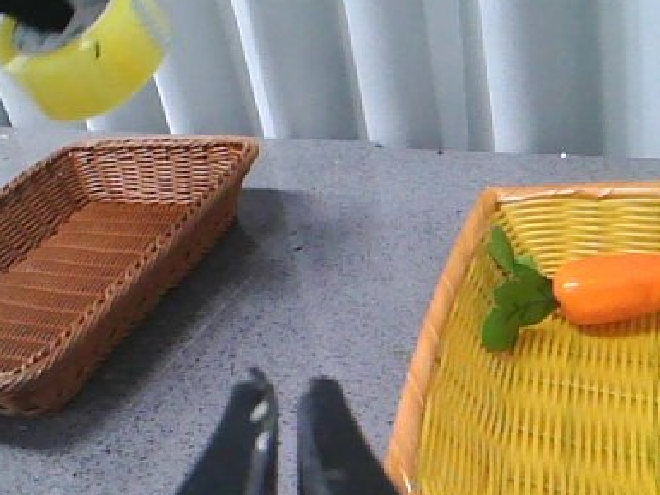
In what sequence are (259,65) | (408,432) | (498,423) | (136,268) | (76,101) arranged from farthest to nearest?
(259,65) → (136,268) → (76,101) → (498,423) → (408,432)

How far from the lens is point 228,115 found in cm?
94.1

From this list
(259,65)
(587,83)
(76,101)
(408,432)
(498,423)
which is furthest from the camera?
(259,65)

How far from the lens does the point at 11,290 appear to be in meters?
0.721

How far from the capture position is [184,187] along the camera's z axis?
791 millimetres

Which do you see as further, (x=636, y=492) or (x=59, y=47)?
(x=59, y=47)

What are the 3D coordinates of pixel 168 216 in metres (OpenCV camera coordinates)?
(-0.152, -0.029, 0.781)

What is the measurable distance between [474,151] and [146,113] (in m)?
0.416

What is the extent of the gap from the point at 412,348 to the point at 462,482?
0.152 meters

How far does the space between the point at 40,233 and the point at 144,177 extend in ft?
0.373

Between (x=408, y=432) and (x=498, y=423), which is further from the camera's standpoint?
(x=498, y=423)

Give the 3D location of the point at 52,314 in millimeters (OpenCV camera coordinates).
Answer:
(-225, 54, 670)

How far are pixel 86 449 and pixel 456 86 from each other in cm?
47.2

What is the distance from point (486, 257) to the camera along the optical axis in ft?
1.789

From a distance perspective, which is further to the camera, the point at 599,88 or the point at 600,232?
the point at 599,88

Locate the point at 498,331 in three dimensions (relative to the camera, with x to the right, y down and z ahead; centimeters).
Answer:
(10.0, 5.0, 51.1)

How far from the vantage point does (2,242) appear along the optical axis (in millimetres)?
761

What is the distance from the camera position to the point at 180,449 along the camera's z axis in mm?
523

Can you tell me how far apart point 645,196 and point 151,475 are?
0.356 m

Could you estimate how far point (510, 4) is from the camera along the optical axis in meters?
0.721

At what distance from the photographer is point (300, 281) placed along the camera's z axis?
0.661m

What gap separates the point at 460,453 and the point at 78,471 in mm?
243

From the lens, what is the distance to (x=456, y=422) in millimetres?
443
